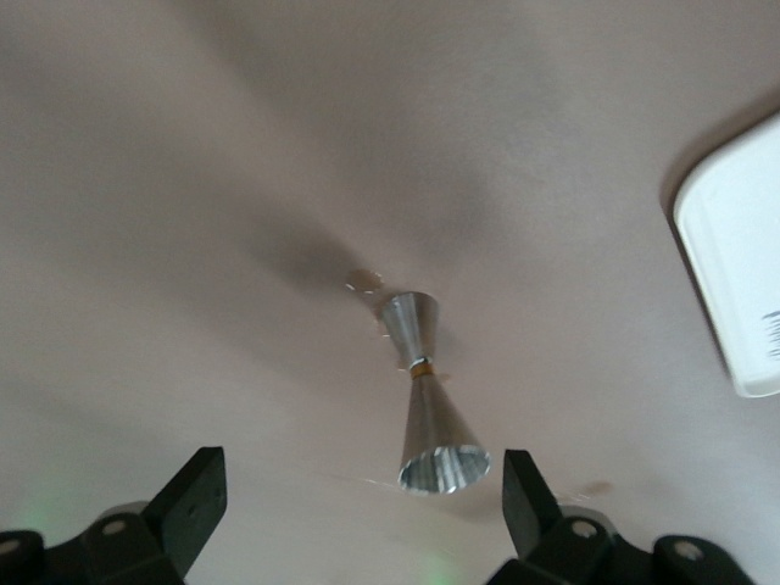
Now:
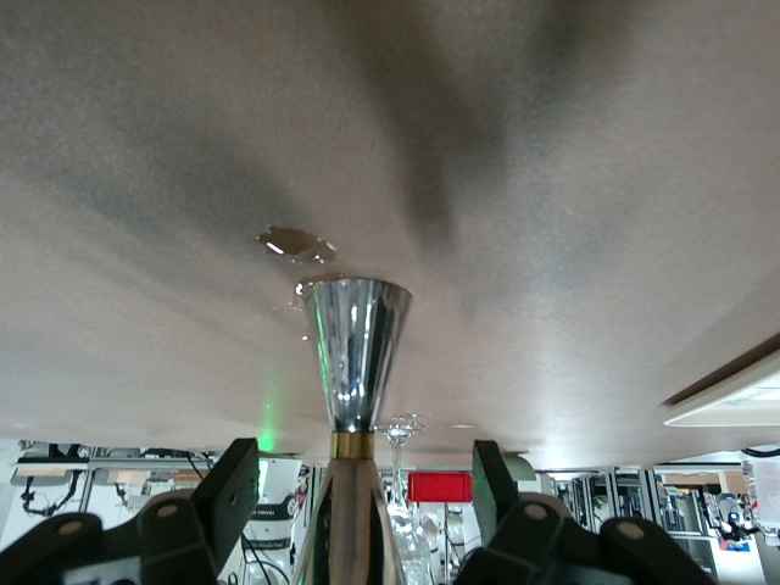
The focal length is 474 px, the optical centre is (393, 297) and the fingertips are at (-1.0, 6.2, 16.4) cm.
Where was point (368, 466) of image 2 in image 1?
[433, 383]
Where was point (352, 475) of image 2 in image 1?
[424, 387]
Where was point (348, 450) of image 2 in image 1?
[415, 373]
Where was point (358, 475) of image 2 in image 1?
[425, 387]
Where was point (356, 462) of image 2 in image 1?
[421, 377]
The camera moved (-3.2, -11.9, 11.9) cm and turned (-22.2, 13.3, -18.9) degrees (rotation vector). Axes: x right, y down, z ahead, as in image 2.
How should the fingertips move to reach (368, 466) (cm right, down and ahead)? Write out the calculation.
Same point in image 1: (433, 383)
Lens distortion: small
Without the rotation = (433, 383) rotated by (22.2, -13.3, 18.9) degrees = (323, 189)
Shift in y = 189 - 466 = -277 px
Pixels from centre = 189 - 297 = -108 px
Depth = (focal length * move down - pixels from centre * move ahead) / shift = (474 * (-11.9) - (-108) * 11.9) / (-277) = (-5640.6 - (-1285.2)) / (-277) = -4355.4 / (-277) = 15.7 cm
Right of the camera = (x - centre x) * depth / focal length = (368 - 393) * 15.7 / 474 = -0.8 cm
Down from the camera = (y - centre y) * depth / focal length = (466 - 297) * 15.7 / 474 = 5.6 cm
From the fingertips = (right, down, depth) - fingertips = (-0.8, 5.6, 15.7) - (-1.0, 6.2, 16.4) = (0.2, -0.6, -0.7) cm
Would closing now pinch that exact spot? yes
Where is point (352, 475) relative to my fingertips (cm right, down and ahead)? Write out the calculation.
Same point in image 1: (424, 387)
Lens distortion: small
Without the rotation = (424, 387) rotated by (22.2, -13.3, 18.9) degrees = (313, 190)
Shift in y = 190 - 475 = -285 px
Pixels from centre = 190 - 297 = -107 px
Depth = (focal length * move down - pixels from centre * move ahead) / shift = (474 * (-11.9) - (-107) * 11.9) / (-285) = (-5640.6 - (-1273.3)) / (-285) = -4367.3 / (-285) = 15.3 cm
Right of the camera = (x - centre x) * depth / focal length = (352 - 393) * 15.3 / 474 = -1.3 cm
Down from the camera = (y - centre y) * depth / focal length = (475 - 297) * 15.3 / 474 = 5.7 cm
From the fingertips = (right, down, depth) - fingertips = (-1.3, 5.7, 15.3) - (-1.0, 6.2, 16.4) = (-0.3, -0.5, -1.1) cm
Would closing now pinch that exact spot? yes
